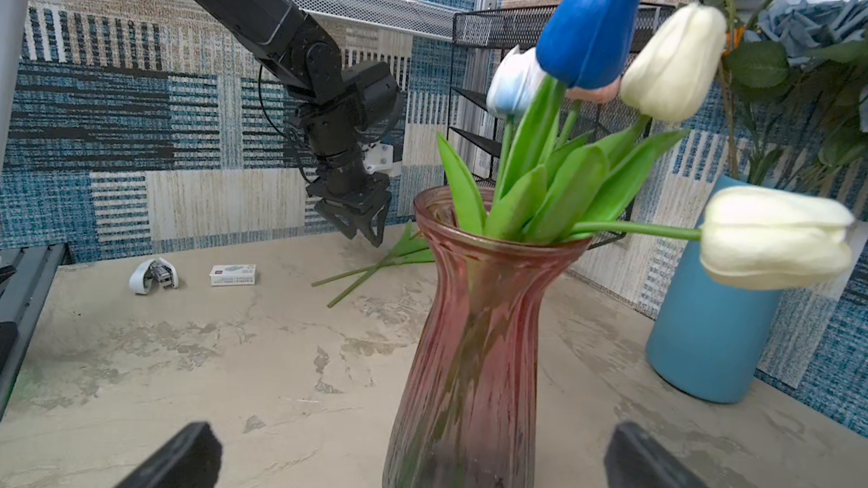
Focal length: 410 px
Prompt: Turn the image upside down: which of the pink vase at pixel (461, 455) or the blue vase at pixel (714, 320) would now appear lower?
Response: The blue vase.

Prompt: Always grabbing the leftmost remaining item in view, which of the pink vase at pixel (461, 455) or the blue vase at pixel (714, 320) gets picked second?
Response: The blue vase.

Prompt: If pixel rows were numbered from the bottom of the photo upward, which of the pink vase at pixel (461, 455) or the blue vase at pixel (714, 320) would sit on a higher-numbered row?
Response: The blue vase.

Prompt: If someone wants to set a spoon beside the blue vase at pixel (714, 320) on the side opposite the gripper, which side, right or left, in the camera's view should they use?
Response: Right.

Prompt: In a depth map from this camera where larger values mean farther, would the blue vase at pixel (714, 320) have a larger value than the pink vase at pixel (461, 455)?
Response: Yes.

